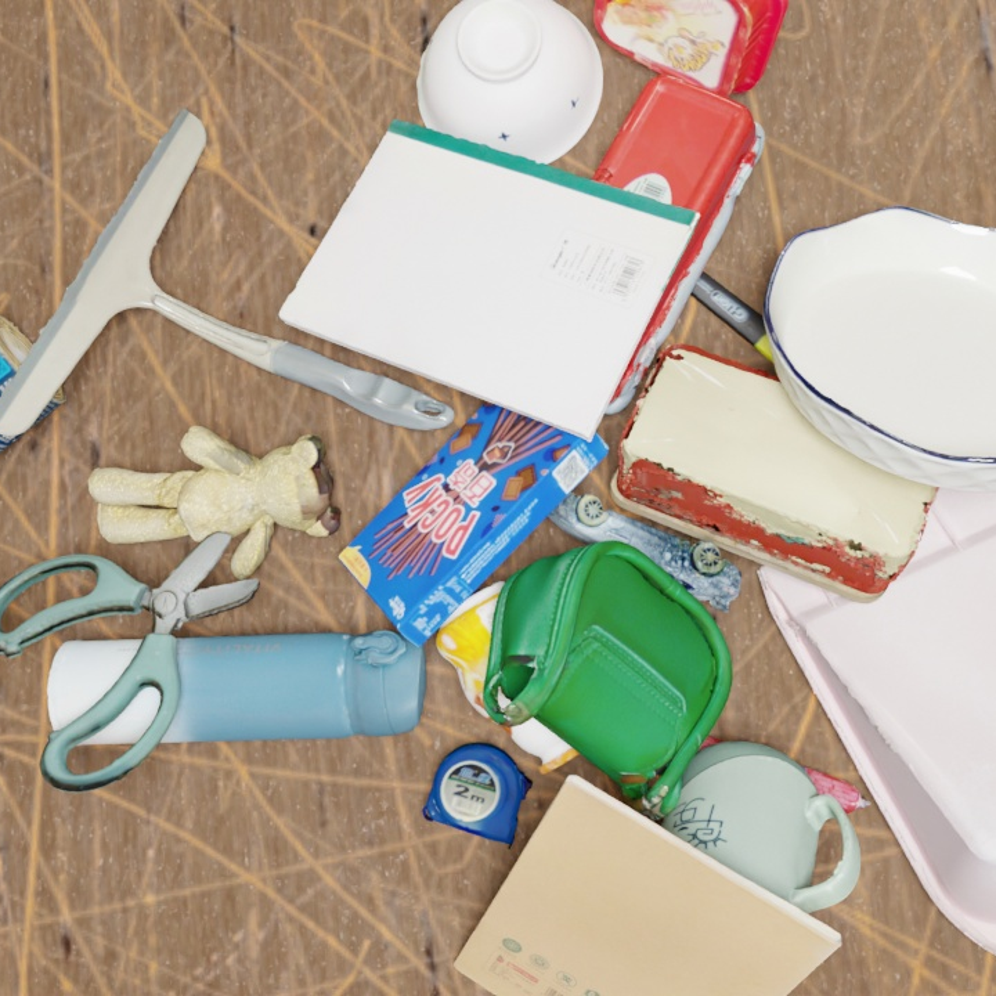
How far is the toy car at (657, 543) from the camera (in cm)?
73.7
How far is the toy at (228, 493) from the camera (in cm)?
77.3
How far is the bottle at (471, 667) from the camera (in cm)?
73.3
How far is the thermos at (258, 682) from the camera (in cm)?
75.2
